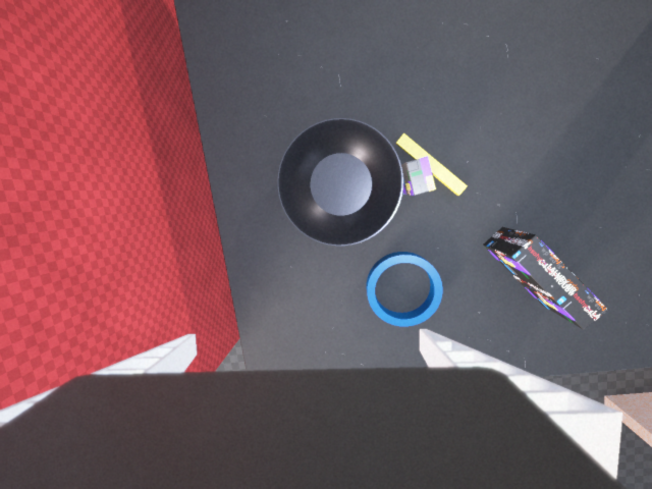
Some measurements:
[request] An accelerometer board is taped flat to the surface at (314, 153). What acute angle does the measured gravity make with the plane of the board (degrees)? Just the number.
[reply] 45
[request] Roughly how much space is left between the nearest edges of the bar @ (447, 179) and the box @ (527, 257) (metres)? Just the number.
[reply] 0.071
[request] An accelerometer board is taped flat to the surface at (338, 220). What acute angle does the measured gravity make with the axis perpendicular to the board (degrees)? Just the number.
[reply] 41
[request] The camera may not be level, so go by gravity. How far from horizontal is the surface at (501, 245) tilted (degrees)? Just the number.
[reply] 90
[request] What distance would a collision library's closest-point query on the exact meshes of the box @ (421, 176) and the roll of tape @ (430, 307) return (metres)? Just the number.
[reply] 0.075
